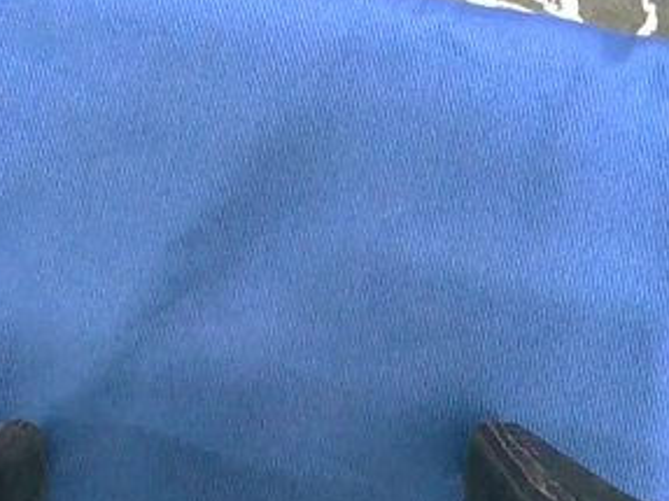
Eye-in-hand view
From the lens, pixel [10, 327] is about 14.9 cm away.
Ranking pixel [537, 476] and pixel [17, 175] by depth, the farther comes out as pixel [17, 175].
The estimated distance from pixel [392, 108] to pixel [479, 453] is 5.7 cm.
